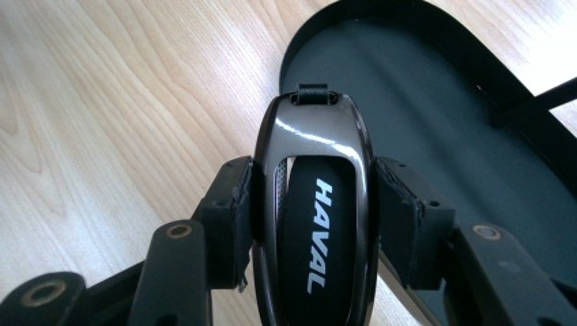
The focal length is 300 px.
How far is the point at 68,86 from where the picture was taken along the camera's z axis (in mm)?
237

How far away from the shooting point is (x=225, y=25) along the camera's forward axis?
24.9 cm

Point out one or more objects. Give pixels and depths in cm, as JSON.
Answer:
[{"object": "black oval tray", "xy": [437, 88], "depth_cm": 23.8}, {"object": "key fob", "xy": [313, 204], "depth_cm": 8.9}]

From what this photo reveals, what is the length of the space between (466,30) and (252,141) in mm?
179

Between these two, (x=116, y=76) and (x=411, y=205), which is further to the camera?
(x=116, y=76)

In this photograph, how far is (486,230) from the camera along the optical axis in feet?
0.218

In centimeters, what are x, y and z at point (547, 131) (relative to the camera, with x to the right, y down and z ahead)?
(18.8, -2.3, 21.2)

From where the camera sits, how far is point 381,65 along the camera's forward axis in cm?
24.2

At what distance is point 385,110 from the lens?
0.234 m

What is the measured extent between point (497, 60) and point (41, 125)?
34.8 centimetres

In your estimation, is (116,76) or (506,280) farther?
(116,76)

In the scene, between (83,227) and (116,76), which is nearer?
(83,227)

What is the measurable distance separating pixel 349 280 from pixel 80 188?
0.220 metres

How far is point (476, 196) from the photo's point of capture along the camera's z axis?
0.221m

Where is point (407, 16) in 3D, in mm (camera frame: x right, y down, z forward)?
(99, -121, 243)

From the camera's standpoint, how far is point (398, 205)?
7.8cm

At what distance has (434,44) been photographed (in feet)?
0.802

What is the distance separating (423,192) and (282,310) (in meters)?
0.053
